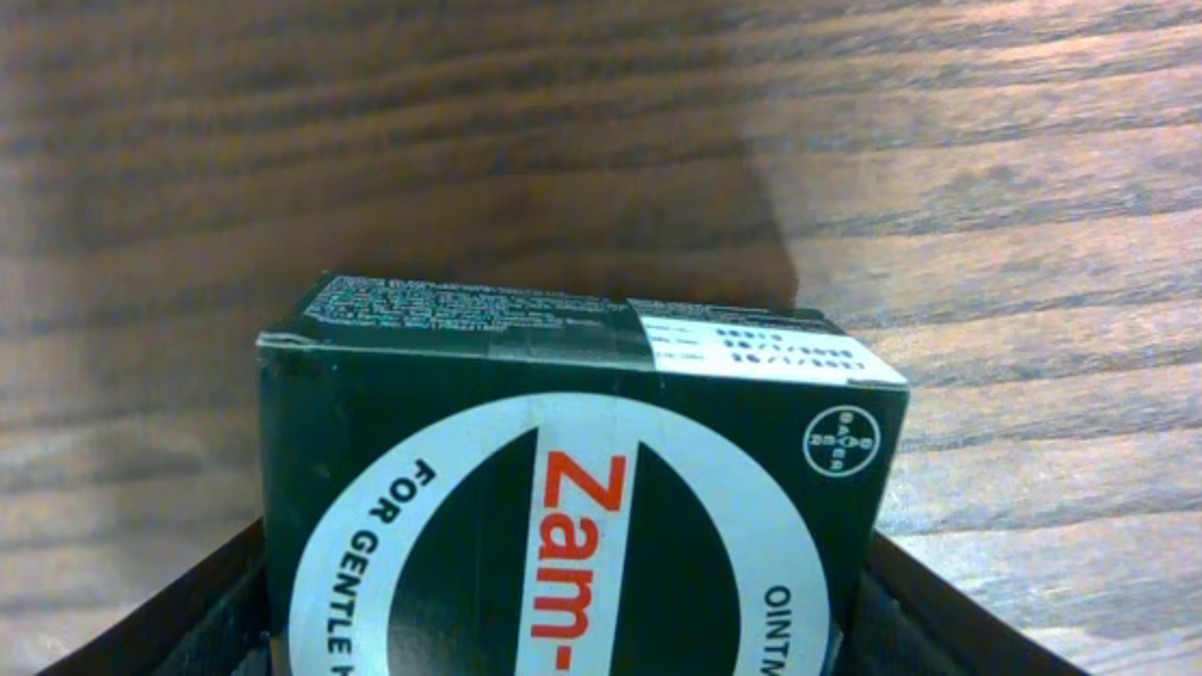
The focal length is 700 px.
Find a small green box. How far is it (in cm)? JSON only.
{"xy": [577, 471], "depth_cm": 6.6}
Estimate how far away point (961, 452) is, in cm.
10.2
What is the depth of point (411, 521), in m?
0.067
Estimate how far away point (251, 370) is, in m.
0.091
